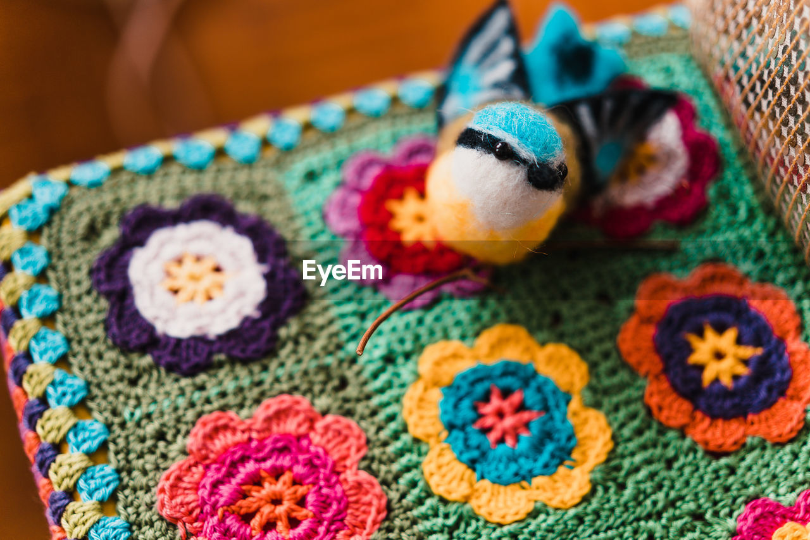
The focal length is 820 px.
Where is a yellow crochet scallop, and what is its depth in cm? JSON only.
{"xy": [464, 477], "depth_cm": 23.4}
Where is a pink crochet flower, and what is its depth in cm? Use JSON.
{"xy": [272, 477], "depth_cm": 23.4}
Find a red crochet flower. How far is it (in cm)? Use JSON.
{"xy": [395, 224], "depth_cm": 26.6}
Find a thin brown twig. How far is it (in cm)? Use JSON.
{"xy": [483, 280], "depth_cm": 24.8}
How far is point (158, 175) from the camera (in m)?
0.275
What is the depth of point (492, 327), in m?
0.254
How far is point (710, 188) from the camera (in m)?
0.265
